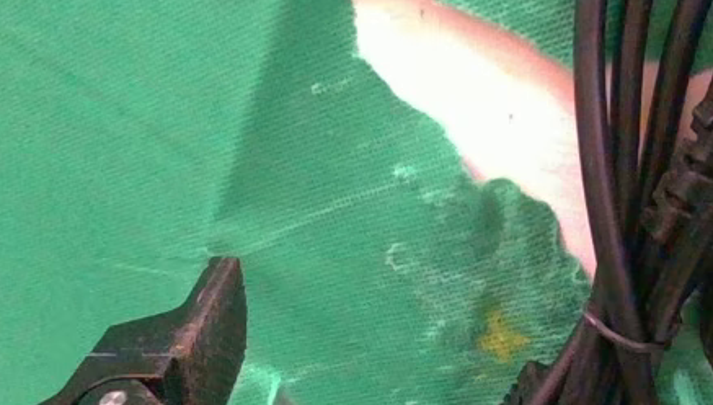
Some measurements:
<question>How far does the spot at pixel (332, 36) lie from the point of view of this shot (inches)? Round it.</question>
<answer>around 7 inches</answer>
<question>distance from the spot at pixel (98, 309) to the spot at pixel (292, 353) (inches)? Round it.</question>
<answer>around 3 inches</answer>
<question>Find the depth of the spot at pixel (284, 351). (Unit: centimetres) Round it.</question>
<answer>around 21 centimetres</answer>
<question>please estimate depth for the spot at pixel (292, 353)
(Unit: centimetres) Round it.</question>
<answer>around 21 centimetres</answer>
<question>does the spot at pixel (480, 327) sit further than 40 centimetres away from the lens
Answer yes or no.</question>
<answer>no</answer>
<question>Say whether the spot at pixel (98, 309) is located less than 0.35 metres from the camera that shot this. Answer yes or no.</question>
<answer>yes</answer>
